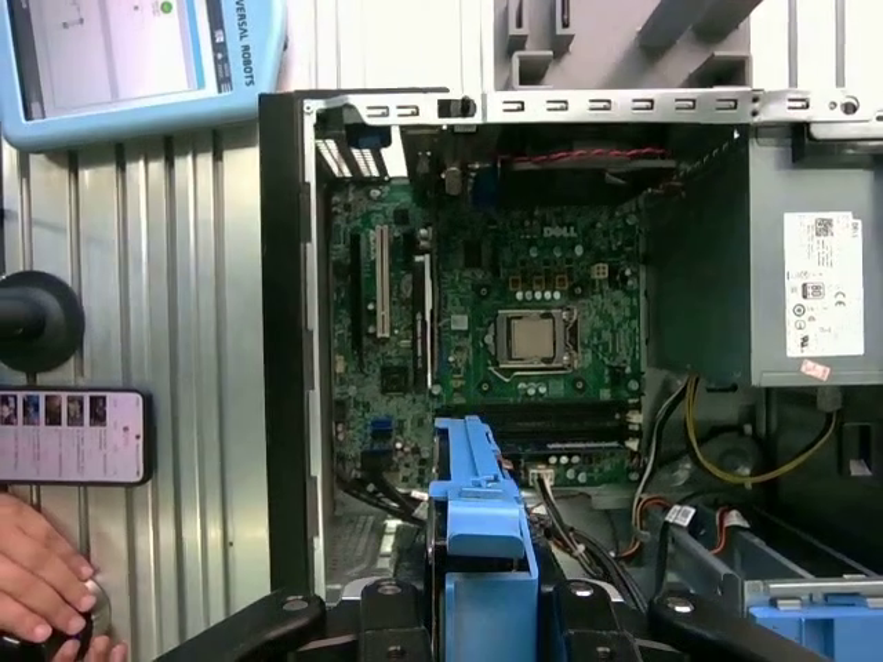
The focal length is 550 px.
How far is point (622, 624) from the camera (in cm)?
10.7
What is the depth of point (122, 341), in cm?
44.6
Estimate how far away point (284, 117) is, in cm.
27.5
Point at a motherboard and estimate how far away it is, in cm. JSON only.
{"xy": [498, 316], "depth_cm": 42.8}
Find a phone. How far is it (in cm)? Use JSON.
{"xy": [62, 435], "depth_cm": 43.5}
